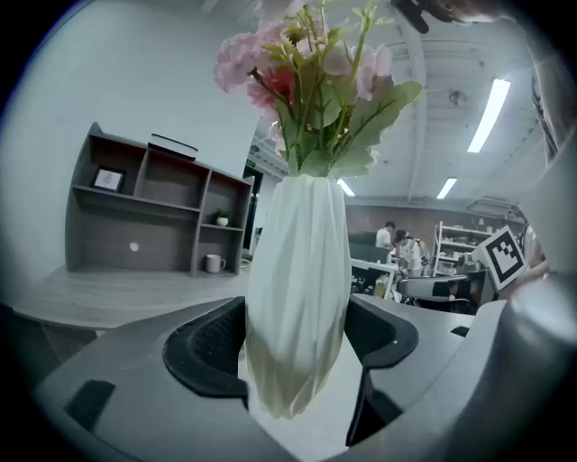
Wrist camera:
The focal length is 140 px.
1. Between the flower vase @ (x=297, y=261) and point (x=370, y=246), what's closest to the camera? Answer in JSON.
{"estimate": "flower vase @ (x=297, y=261)"}
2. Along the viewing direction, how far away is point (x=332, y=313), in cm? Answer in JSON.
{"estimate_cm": 7.6}
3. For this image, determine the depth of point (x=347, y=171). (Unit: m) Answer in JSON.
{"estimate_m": 0.102}
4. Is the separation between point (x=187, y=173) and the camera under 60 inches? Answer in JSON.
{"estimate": true}
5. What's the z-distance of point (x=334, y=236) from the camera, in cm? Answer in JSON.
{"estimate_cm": 8.1}
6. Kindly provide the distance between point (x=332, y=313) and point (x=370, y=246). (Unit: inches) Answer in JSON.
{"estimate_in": 91.8}
